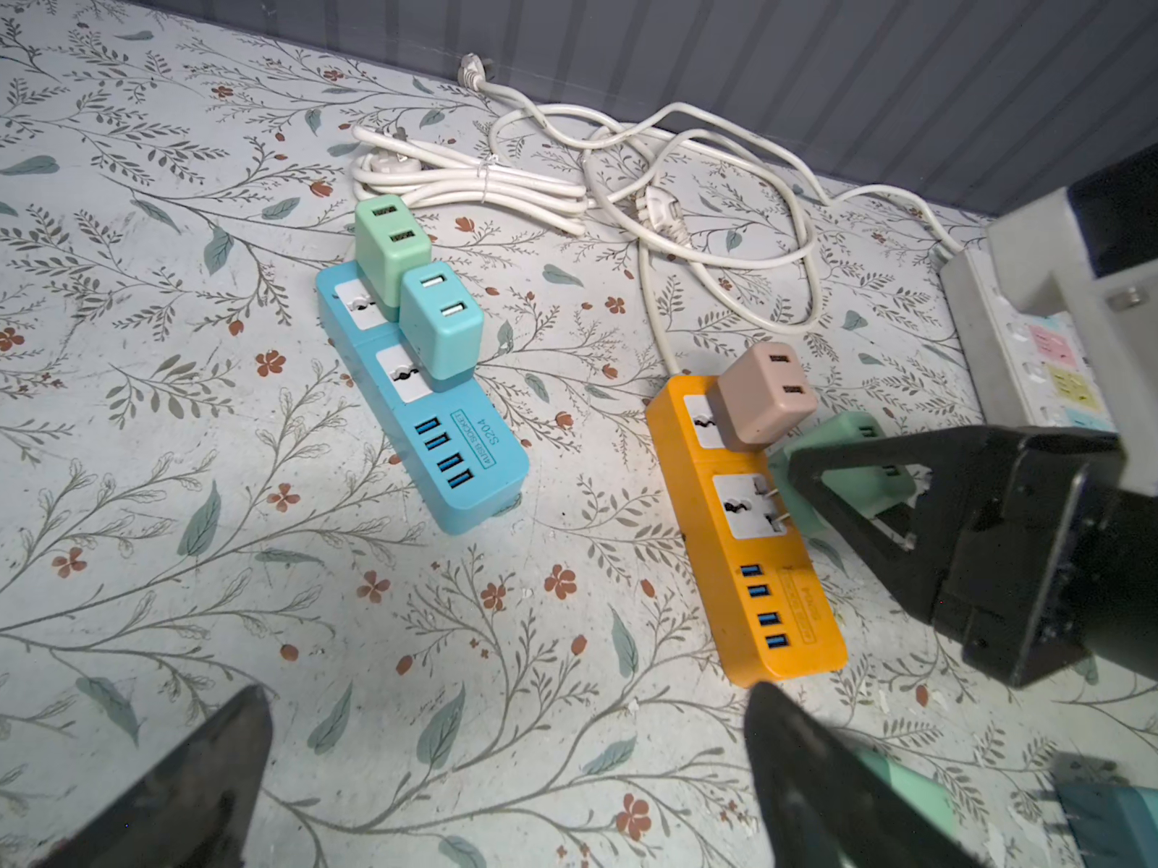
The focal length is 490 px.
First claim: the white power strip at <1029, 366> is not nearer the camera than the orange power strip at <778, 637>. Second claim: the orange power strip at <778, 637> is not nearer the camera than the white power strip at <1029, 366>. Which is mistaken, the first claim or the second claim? The second claim.
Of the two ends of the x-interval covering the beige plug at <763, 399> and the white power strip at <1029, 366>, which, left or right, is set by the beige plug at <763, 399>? Left.
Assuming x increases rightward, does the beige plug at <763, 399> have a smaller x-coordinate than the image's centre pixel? No.
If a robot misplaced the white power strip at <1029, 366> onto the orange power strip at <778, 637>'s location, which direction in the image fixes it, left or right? Right.
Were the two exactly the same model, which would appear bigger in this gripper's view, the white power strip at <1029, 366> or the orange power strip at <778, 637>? The orange power strip.
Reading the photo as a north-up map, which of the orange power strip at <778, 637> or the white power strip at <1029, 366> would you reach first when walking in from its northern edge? The white power strip.
